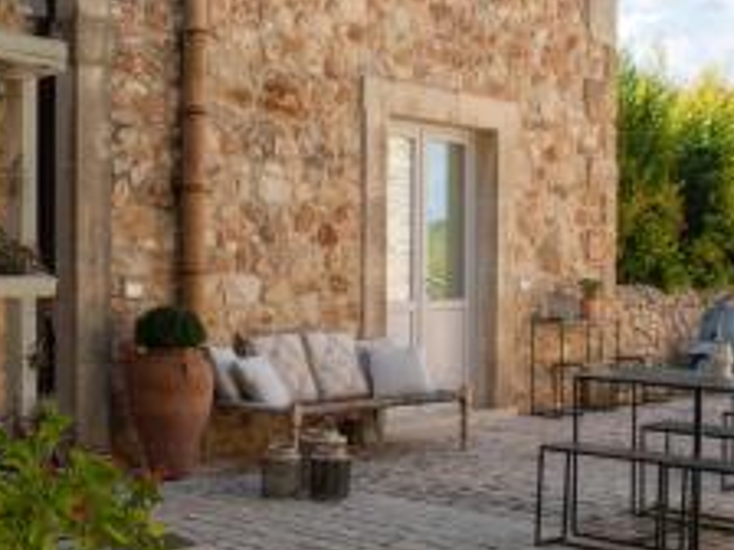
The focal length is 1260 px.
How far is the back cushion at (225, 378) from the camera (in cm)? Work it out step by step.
Edge pixels: (221, 347), (231, 403)
True span ≈ 31.6 cm
Span in the image = √((231 − 221)² + (403 − 347)²) = 57 px
Distance from the camera = focal length × true span / span in the image = 1260 × 31.6 / 57 = 698.5 cm
